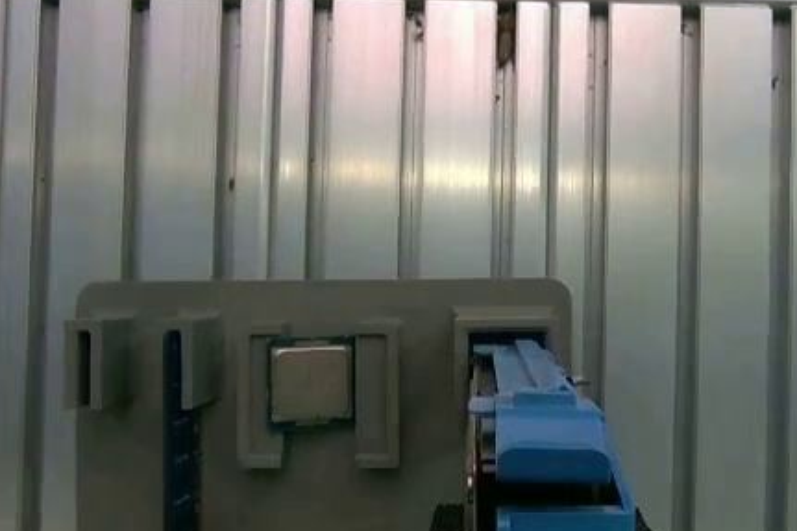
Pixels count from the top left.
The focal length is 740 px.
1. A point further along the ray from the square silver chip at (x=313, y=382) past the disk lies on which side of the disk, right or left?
right
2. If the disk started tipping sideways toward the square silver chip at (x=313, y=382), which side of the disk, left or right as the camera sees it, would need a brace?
left
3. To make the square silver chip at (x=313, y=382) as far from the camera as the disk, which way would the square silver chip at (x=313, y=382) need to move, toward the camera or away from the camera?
toward the camera
